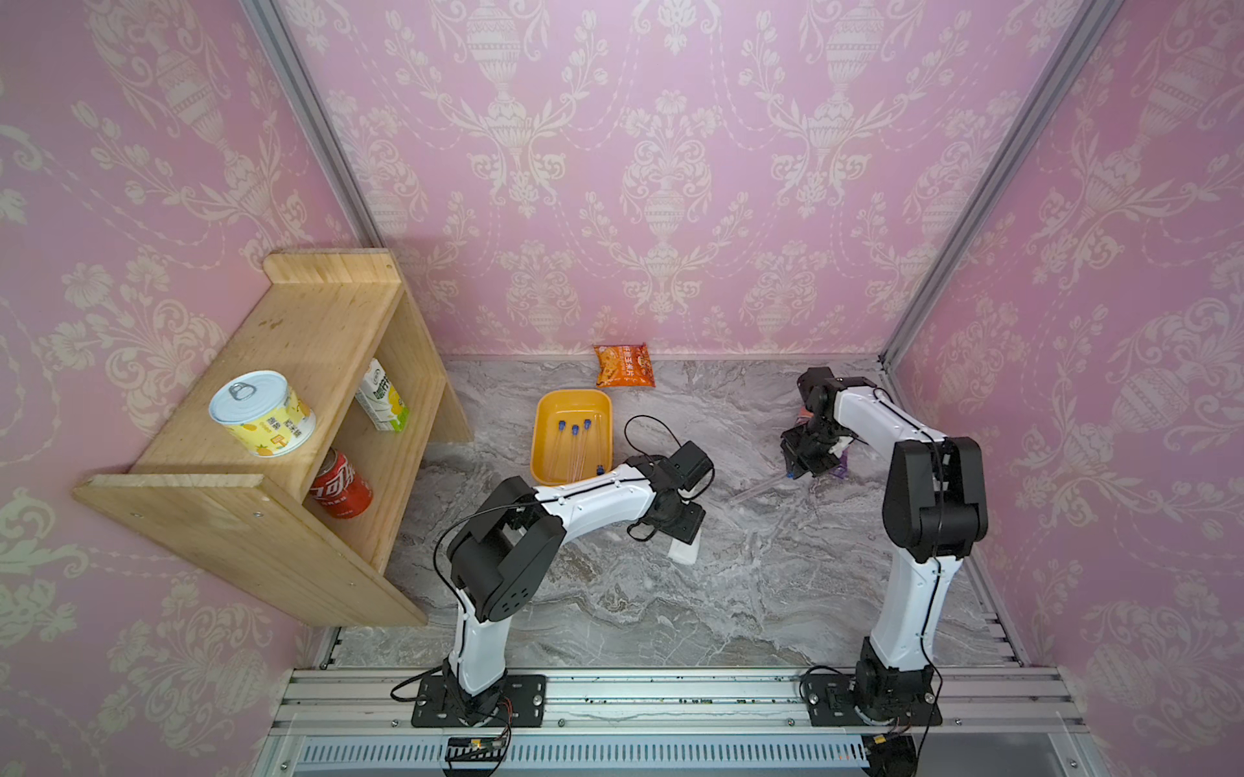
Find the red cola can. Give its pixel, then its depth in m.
(336, 487), 0.662 m
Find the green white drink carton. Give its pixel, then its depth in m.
(387, 412), 0.786 m
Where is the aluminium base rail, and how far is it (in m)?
(758, 715), 0.744 m
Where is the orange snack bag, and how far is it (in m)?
(629, 364), 1.166 m
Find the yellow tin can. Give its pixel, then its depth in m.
(287, 423), 0.527 m
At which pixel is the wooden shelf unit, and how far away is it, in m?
(288, 468), 0.531 m
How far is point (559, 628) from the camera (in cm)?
82.5
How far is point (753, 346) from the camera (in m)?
1.249
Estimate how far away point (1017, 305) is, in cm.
87.4
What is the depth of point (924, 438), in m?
0.578
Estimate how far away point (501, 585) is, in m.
0.485
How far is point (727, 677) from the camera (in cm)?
78.5
